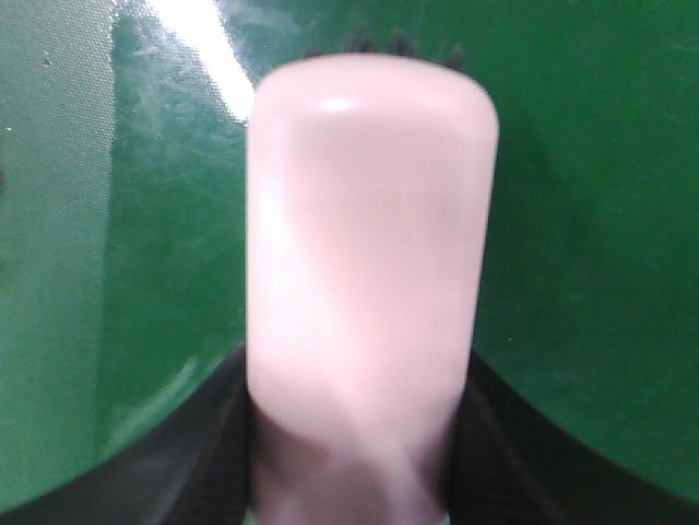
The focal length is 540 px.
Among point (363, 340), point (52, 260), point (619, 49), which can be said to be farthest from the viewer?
point (52, 260)

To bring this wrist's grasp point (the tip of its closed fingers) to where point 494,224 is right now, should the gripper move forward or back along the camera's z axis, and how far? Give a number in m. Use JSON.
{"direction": "forward", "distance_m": 0.080}

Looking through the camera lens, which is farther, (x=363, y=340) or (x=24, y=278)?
(x=24, y=278)

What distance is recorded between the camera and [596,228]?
0.198m

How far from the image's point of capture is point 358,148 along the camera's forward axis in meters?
0.084

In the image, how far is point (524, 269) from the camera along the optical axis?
204 mm

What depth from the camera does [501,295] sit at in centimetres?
20.8

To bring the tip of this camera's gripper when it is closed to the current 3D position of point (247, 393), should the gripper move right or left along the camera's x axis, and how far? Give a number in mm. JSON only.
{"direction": "left", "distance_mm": 20}

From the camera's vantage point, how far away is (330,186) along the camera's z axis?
8.6 centimetres

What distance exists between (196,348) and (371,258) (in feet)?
0.506

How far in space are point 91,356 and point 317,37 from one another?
0.158 m

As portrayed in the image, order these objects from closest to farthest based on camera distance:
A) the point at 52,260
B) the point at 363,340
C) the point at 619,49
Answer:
the point at 363,340
the point at 619,49
the point at 52,260

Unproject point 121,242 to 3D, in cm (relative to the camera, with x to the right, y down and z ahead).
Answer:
(-8.9, -0.1, 21.3)

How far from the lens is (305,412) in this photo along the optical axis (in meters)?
0.098

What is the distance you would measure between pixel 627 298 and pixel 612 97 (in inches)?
2.91

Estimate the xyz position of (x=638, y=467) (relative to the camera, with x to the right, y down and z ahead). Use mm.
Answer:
(119, 92, 223)

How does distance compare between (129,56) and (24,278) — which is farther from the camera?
(24,278)

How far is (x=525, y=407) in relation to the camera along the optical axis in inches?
3.62

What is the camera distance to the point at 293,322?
0.093 metres

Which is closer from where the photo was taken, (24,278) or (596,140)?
(596,140)

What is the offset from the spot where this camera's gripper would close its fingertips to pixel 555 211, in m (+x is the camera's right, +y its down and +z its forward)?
(0.075, -0.042, 0.077)

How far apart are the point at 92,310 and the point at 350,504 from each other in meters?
0.160

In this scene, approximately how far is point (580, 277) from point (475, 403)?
0.124 metres

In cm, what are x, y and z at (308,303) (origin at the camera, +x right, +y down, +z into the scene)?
(-0.7, 1.0, 9.2)

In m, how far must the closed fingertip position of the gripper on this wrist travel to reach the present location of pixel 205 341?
0.118

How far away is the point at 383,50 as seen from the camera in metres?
0.187

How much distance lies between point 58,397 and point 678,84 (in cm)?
27.0
